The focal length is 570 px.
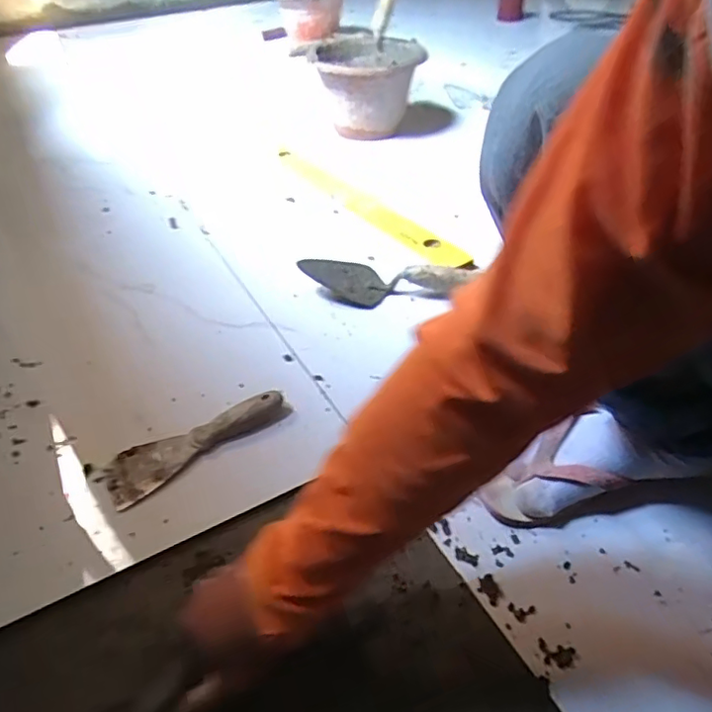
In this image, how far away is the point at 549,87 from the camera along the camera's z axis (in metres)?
0.306

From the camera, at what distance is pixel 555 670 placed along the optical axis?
1.460ft

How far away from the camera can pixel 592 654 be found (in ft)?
1.487

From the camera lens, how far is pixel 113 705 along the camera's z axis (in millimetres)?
431

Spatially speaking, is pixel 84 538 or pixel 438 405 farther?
pixel 84 538

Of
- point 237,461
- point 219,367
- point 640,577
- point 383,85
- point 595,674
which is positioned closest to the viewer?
point 595,674

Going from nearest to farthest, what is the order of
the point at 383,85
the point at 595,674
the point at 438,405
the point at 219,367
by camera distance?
the point at 438,405 → the point at 595,674 → the point at 219,367 → the point at 383,85

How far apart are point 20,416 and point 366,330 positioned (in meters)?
0.437

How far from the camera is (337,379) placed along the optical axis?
2.270 ft

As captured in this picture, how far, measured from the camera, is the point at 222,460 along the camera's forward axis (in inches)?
23.94

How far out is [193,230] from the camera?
1.033m

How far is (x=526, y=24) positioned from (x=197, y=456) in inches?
96.69

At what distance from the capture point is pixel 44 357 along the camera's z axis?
745 mm

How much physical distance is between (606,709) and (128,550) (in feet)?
1.396

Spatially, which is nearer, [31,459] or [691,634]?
[691,634]

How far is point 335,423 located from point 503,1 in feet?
7.584

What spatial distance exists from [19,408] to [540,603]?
0.611 metres

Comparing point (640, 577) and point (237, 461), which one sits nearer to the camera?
point (640, 577)

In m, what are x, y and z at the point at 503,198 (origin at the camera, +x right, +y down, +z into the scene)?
(0.093, -0.099, 0.357)

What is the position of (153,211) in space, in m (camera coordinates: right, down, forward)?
(-0.374, -0.268, 1.046)

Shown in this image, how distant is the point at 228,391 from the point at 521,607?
0.400m

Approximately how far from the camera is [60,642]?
0.467m

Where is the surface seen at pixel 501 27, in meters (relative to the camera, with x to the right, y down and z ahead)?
(0.573, -1.293, 2.224)
